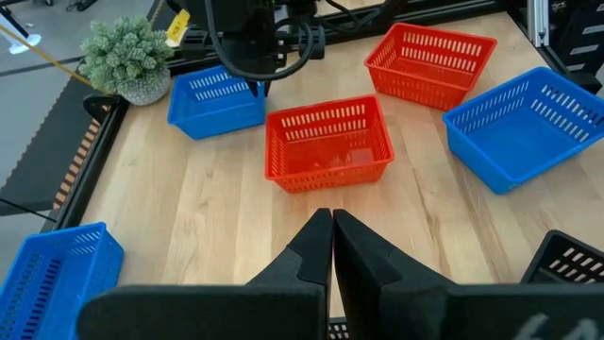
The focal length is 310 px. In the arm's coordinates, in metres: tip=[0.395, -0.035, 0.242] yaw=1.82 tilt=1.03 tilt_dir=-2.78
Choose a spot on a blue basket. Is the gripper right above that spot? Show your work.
Blue basket: at (529, 124)
Where the gripper would land: below the image
Gap right in the image ≈ 0.247 m
Gap up in the image ≈ 0.245 m
Image right, in the arm's axes = (cos(yaw), sin(yaw)) = (cos(1.82), sin(1.82)) = (-0.247, 0.969)
Image up, in the arm's axes = (-sin(yaw), cos(yaw)) = (-0.969, -0.247)
Move = gap right · image right + gap up · image up = 0.247 · (-0.247, 0.969) + 0.245 · (-0.969, -0.247) = (-0.298, 0.179) m
Target = tip + move = (0.395, -0.035) + (-0.298, 0.179) = (0.097, 0.144) m
Length of the move = √((-0.298)² + 0.179²) = 0.348 m
Lined up (within 0.02 m)? 0.348 ≥ 0.02, so no
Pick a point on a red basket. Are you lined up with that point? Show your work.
Red basket: at (327, 140)
Where the gripper would land: below the image
Gap right in the image ≈ -0.020 m
Gap up in the image ≈ 0.260 m
Image right, in the arm's axes = (cos(yaw), sin(yaw)) = (cos(1.82), sin(1.82)) = (-0.247, 0.969)
Image up, in the arm's axes = (-sin(yaw), cos(yaw)) = (-0.969, -0.247)
Move = gap right · image right + gap up · image up = -0.020 · (-0.247, 0.969) + 0.260 · (-0.969, -0.247) = (-0.247, -0.084) m
Target = tip + move = (0.395, -0.035) + (-0.247, -0.084) = (0.148, -0.119) m
Length of the move = √((-0.247)² + (-0.084)²) = 0.261 m
Lined up (within 0.02 m)? 0.261 ≥ 0.02, so no
